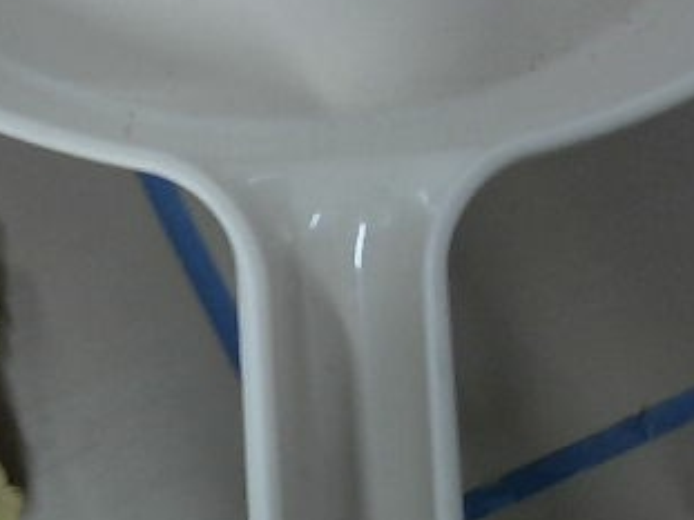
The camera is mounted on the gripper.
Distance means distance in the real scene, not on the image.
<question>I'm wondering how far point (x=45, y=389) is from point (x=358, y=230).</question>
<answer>Roughly 21.0 centimetres.</answer>
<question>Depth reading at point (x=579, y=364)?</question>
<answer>Estimated at 34.2 centimetres.</answer>
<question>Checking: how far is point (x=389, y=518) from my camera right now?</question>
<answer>I'd estimate 14.7 centimetres.</answer>
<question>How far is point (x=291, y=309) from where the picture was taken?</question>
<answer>Around 15.3 centimetres.</answer>
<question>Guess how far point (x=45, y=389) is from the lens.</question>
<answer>It's roughly 33.3 centimetres from the lens.</answer>
